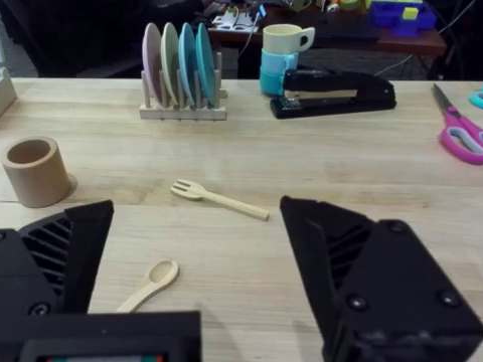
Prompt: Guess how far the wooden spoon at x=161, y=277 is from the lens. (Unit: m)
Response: 0.334

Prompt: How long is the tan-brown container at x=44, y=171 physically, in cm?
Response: 7.9

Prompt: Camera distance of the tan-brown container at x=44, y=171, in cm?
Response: 38.2

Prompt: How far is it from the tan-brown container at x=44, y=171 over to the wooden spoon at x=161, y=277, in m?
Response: 0.166

